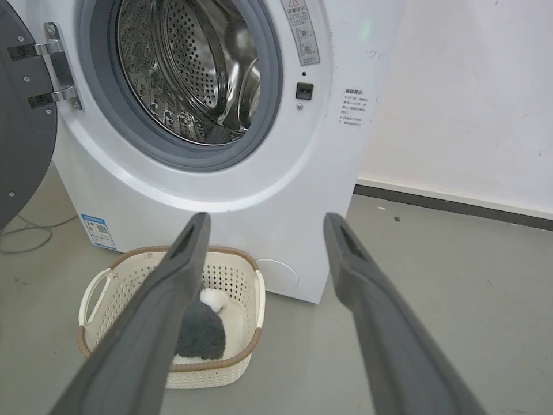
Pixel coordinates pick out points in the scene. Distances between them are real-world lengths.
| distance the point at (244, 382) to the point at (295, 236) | 11.6 in |
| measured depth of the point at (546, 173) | 33.7 in |
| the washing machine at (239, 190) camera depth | 20.4 in |
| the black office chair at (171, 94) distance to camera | not in this picture |
